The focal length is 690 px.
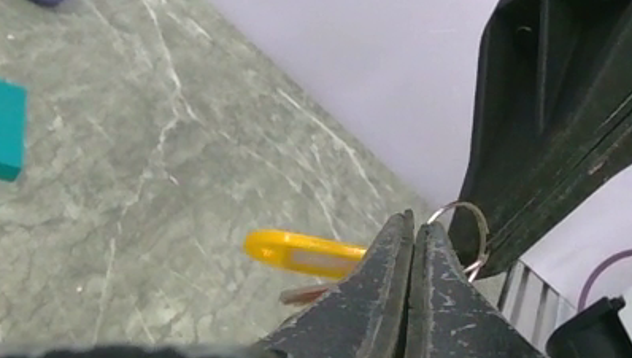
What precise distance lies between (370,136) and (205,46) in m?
0.21

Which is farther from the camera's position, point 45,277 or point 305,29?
point 305,29

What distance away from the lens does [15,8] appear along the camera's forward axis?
56.0 cm

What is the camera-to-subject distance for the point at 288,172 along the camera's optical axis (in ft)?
2.05

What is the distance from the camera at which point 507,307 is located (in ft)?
2.22

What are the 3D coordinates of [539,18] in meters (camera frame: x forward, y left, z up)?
(0.185, -0.063, 0.045)

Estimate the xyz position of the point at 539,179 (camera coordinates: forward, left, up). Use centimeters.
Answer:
(15.6, -5.2, 0.0)

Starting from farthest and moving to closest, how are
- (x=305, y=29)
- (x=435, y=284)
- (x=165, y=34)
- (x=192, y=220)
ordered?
1. (x=305, y=29)
2. (x=165, y=34)
3. (x=192, y=220)
4. (x=435, y=284)

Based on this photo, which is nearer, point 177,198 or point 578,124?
point 578,124

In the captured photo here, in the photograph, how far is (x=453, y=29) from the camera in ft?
2.32

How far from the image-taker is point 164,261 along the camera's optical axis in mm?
467

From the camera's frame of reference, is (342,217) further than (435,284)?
Yes

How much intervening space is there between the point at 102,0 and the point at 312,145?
0.23 meters

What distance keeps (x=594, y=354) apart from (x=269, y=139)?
0.34 metres

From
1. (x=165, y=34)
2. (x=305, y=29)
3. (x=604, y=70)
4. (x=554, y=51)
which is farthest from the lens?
(x=305, y=29)

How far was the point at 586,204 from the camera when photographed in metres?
0.72

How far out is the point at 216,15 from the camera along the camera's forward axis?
75.7 cm

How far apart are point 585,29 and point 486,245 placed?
66 millimetres

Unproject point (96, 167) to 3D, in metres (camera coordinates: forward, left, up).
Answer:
(0.490, 0.142, 0.008)

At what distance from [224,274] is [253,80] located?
0.27m

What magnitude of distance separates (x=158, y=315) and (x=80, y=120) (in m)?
0.16

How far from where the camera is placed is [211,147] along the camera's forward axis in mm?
584

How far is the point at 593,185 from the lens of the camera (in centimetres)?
15.9
